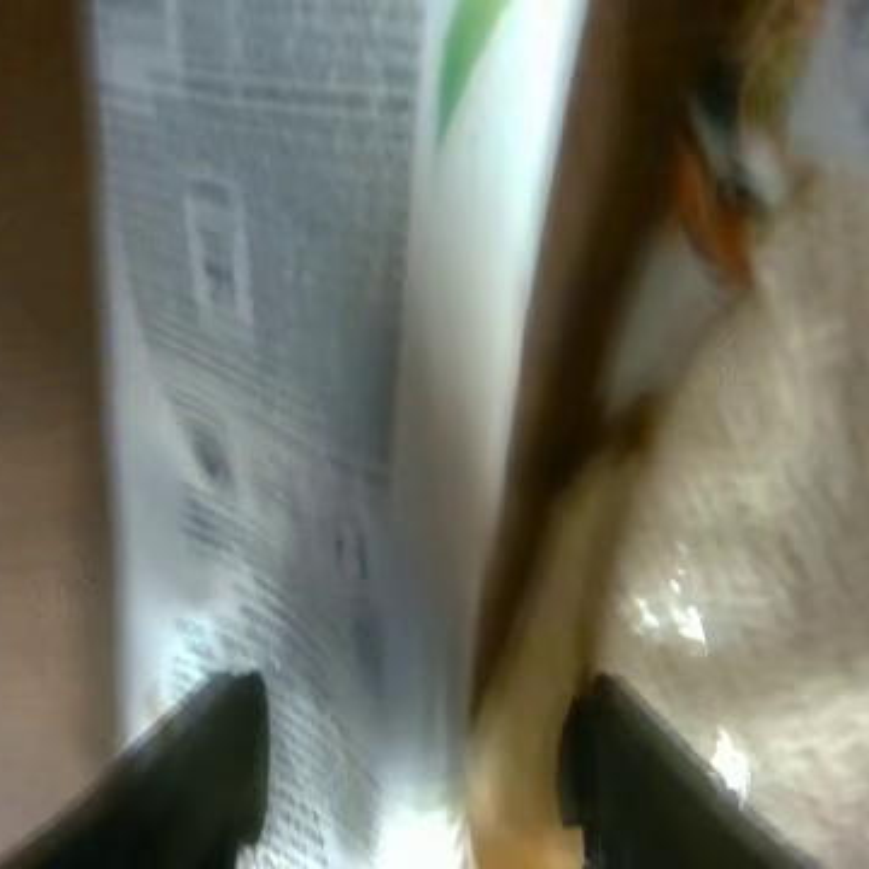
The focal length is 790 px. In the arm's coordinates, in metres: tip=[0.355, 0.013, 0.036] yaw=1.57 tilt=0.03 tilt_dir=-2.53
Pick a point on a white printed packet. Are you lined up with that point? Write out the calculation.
White printed packet: pixel (269, 363)
Going straight down, the gripper lands at: (405, 539)
Error right in the image ≈ -0.021 m
Error up in the image ≈ 0.031 m
Image right, in the arm's axes = (cos(yaw), sin(yaw)) = (cos(1.57), sin(1.57)) = (0.001, 1.000)
Image up, in the arm's axes = (-sin(yaw), cos(yaw)) = (-1.000, 0.001)
Move = error right × image right + error up × image up = -0.021 × (0.001, 1.000) + 0.031 × (-1.000, 0.001) = (-0.031, -0.021) m
Target = tip + move = (0.355, 0.013) + (-0.031, -0.021) = (0.324, -0.008) m
Distance to move = √((-0.031)² + (-0.021)²) = 0.037 m
Lined up (within 0.02 m)? 0.037 ≥ 0.02, so no
